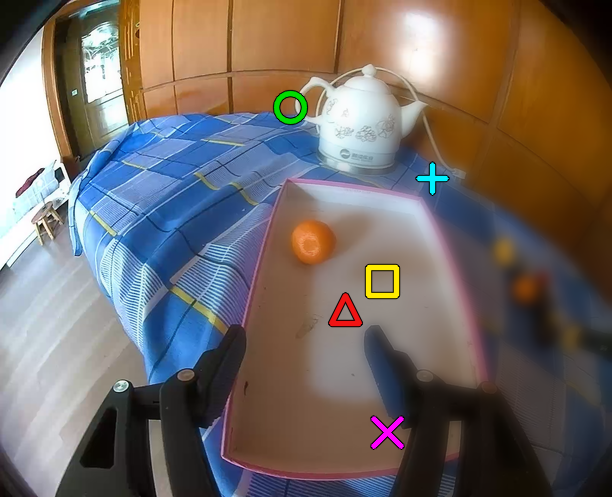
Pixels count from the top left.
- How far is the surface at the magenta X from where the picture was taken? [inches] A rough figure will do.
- 5 inches
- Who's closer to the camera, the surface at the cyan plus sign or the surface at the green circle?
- the surface at the cyan plus sign
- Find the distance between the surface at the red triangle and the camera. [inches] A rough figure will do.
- 8 inches
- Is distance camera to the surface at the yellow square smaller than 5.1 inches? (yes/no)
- no
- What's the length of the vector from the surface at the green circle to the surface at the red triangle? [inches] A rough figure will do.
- 24 inches
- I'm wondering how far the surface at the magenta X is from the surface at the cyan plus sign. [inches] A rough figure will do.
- 18 inches
